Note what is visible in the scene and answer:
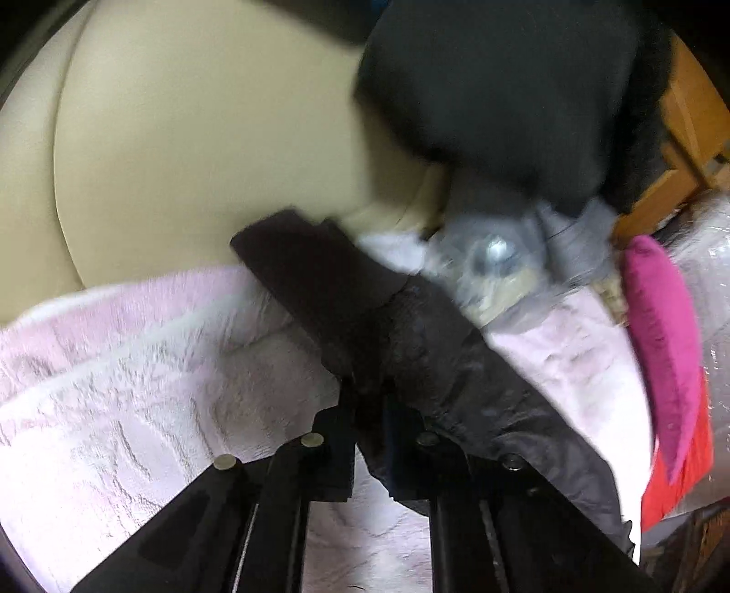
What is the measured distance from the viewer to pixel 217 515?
48mm

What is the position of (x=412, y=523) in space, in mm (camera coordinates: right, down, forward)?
(27, 118, 122)

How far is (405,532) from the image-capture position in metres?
0.12

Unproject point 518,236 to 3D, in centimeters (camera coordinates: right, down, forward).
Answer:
(12.7, -6.3, 20.0)

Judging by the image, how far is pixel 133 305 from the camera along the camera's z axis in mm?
122

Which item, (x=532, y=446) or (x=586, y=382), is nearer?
(x=532, y=446)

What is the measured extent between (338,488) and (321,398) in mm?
76

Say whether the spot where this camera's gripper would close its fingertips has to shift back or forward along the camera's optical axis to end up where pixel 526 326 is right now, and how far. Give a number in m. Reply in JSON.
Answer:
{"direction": "forward", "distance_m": 0.104}

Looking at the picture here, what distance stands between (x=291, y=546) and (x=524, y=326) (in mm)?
257

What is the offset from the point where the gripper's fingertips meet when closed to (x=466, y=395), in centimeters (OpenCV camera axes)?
(6.1, 1.4, 2.3)

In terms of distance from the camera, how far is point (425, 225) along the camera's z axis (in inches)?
11.66

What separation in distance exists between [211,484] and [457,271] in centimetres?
24.5

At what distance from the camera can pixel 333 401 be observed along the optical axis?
0.468ft

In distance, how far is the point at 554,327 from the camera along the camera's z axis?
1.029ft

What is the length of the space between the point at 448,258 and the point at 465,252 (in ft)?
0.07

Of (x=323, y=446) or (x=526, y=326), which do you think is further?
(x=526, y=326)

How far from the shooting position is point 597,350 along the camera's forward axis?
29.1 cm

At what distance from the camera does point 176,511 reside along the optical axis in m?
0.05

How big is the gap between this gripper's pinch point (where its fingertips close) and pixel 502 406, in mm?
97

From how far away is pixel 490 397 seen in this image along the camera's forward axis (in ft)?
0.51

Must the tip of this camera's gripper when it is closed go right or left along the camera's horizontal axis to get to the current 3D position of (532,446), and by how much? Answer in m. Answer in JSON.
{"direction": "right", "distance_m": 0.115}

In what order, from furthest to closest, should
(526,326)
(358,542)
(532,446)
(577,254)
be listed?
(526,326)
(577,254)
(532,446)
(358,542)

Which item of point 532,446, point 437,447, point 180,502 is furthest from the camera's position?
point 532,446

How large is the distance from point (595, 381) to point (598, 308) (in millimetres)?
107

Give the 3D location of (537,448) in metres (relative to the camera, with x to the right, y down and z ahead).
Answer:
(0.119, 0.094, 0.149)

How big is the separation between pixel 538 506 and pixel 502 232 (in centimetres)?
20.8

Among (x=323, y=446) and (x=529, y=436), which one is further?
(x=529, y=436)
